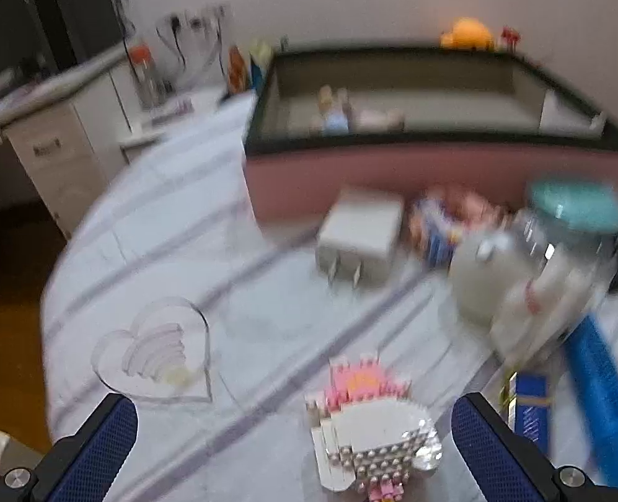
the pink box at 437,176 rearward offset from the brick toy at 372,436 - 0.107 m
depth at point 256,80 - 1.116 m
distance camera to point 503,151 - 0.205 m
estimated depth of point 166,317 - 0.187 m
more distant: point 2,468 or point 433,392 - Point 2,468
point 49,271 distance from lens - 1.376 m
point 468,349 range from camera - 0.159 m
